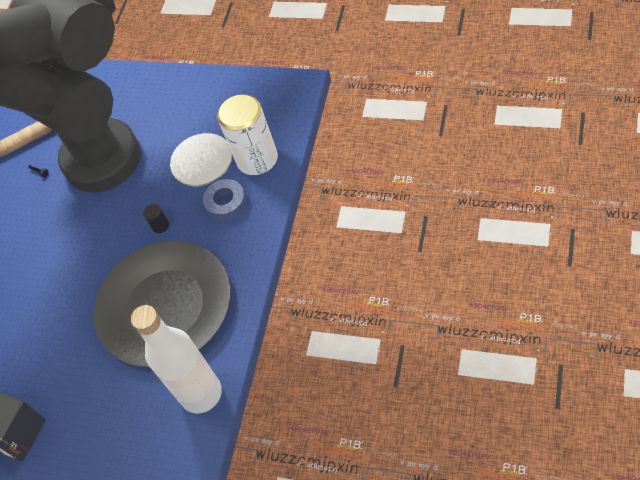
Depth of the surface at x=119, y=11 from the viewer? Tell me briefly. Close to 2.93 m.
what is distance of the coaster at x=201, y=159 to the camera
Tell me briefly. Close to 1.45 m.
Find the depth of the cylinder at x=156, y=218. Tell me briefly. Depth: 1.36 m.
